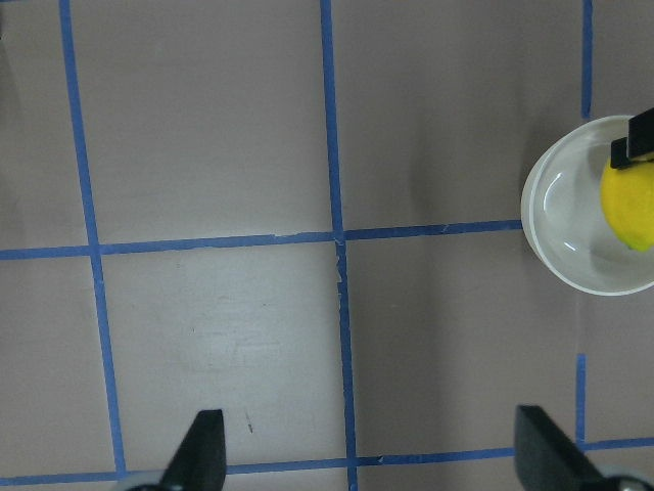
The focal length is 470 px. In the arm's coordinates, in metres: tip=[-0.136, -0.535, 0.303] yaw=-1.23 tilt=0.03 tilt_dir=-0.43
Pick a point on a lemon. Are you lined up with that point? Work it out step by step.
Lemon: at (625, 188)
Spot straight below the gripper: (338, 277)
Gap right in the picture ~ 0.221 m
Gap up in the picture ~ 0.079 m
Picture right, in the arm's axes = (cos(yaw), sin(yaw)) = (cos(-1.23), sin(-1.23)) = (0.334, -0.942)
Picture up, in the arm's axes = (-sin(yaw), cos(yaw)) = (0.942, 0.334)
Move = gap right * picture right + gap up * picture up = 0.221 * (0.334, -0.942) + 0.079 * (0.942, 0.334) = (0.148, -0.182) m
Target = tip + move = (-0.136, -0.535) + (0.148, -0.182) = (0.012, -0.717) m
Length of the move = sqrt(0.148**2 + (-0.182)**2) = 0.235 m
Lined up (within 0.02 m)? 0.235 >= 0.02, so no
